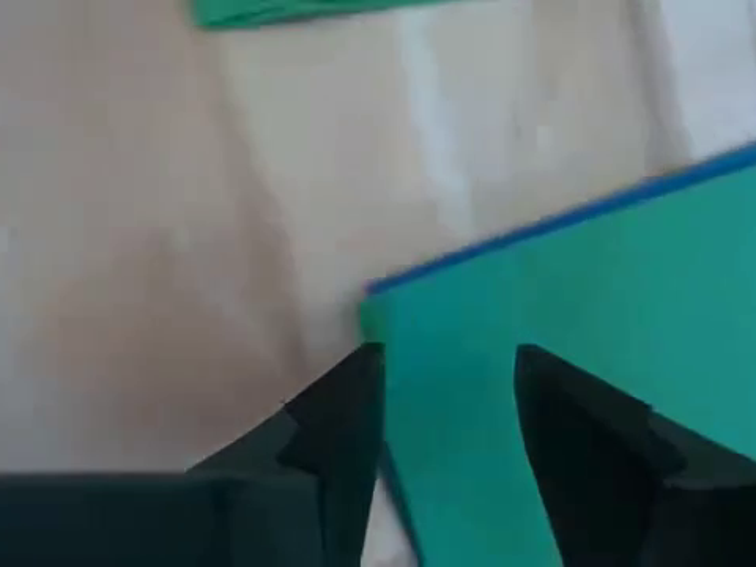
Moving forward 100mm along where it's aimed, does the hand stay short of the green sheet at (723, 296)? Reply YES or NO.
NO

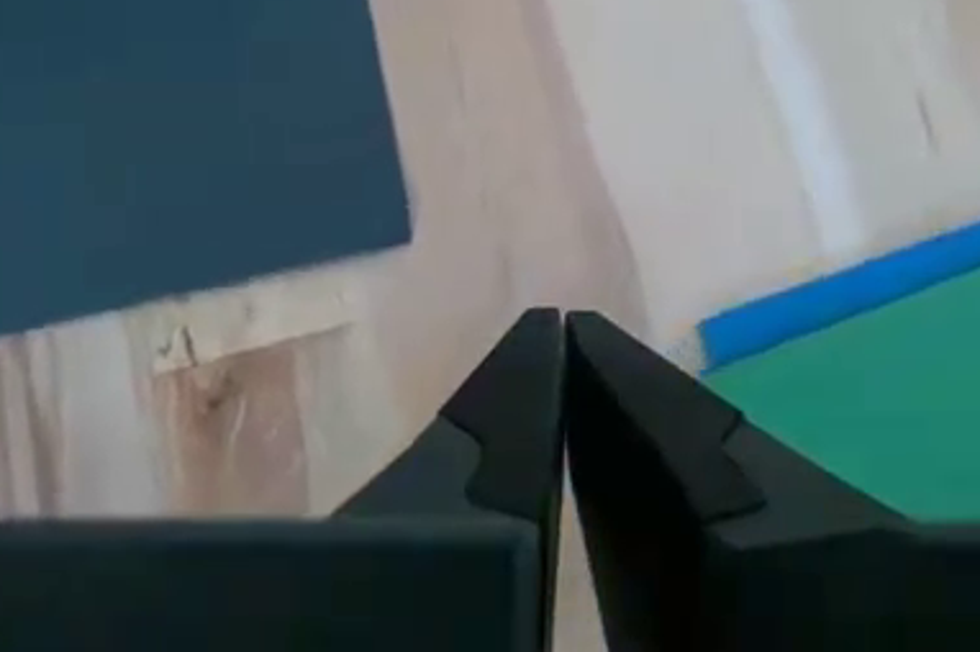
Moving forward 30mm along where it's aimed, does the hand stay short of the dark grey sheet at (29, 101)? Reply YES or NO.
YES

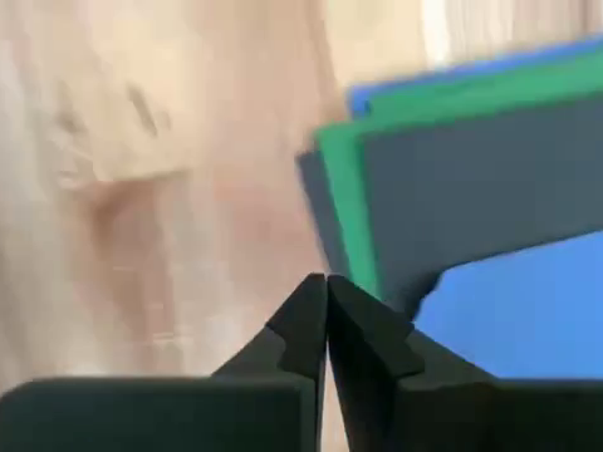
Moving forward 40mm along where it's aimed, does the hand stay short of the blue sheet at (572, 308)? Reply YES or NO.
YES

